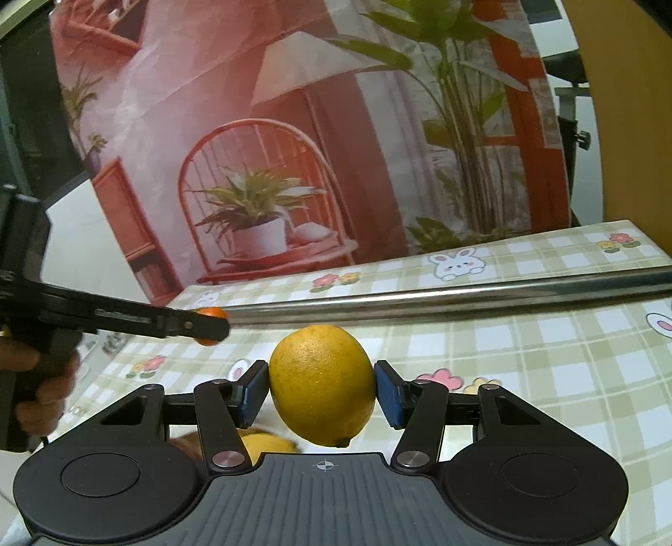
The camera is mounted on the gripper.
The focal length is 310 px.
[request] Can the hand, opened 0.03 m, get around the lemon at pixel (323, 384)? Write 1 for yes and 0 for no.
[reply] 0
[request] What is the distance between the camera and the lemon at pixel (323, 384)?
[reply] roughly 12.1 cm
